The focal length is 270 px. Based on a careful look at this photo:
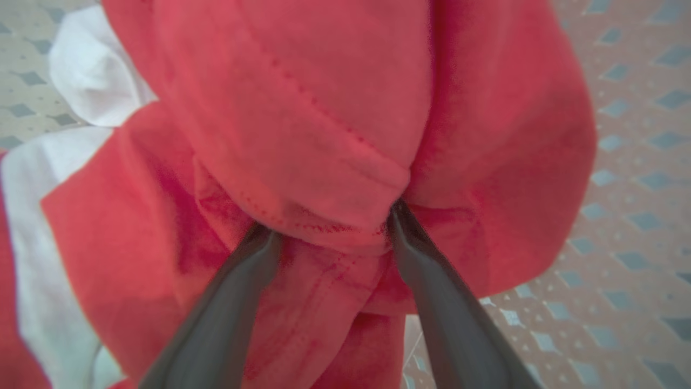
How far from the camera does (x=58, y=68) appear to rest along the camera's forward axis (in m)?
0.097

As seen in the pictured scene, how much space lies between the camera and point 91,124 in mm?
113

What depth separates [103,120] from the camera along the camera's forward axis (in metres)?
0.113
